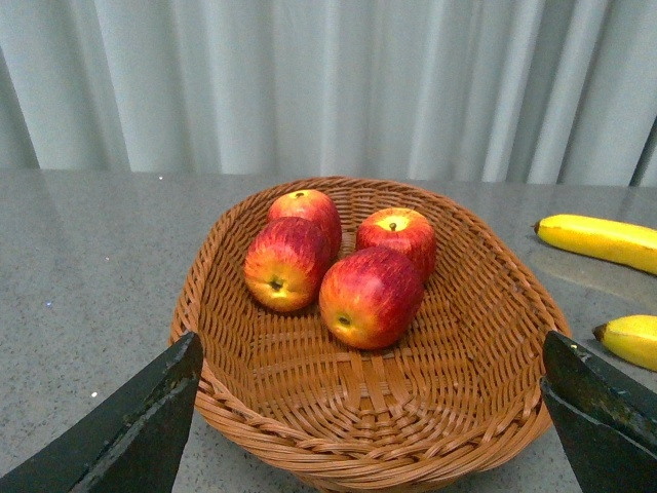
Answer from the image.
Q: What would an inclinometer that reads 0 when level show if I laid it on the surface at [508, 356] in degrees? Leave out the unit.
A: 59
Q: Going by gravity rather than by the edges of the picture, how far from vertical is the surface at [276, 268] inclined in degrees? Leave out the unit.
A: 5
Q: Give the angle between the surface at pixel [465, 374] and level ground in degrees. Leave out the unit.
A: 2
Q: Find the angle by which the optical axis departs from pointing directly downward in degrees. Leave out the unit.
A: 61
